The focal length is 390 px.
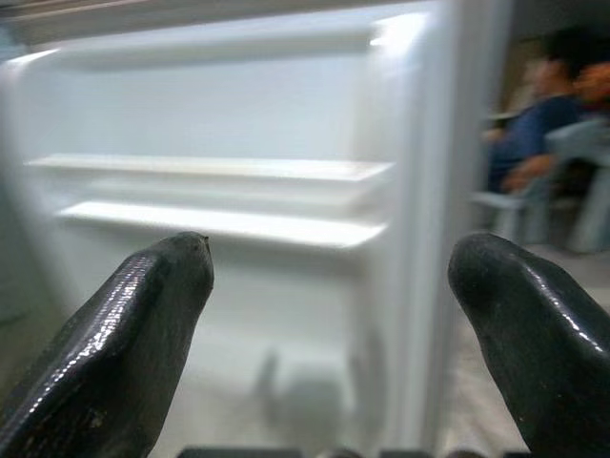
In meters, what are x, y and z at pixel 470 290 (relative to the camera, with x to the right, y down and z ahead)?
(0.039, 0.015, 0.094)

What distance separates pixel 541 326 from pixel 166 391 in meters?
0.073

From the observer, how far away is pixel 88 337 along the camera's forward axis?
0.059 m

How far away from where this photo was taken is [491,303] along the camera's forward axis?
0.283ft

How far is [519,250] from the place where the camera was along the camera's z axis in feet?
0.279

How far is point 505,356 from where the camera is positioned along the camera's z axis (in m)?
0.084

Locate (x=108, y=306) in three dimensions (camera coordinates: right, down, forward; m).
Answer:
(-0.033, 0.013, 0.064)

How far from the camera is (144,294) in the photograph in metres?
0.067

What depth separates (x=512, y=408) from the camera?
8.4 cm

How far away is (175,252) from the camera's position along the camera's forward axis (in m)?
0.085

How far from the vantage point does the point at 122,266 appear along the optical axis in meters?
0.072

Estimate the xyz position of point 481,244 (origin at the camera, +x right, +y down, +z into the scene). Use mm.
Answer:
(43, 4, 95)

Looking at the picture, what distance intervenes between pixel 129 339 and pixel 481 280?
2.92 inches

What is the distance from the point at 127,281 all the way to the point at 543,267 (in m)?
0.079

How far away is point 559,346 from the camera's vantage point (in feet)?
0.214
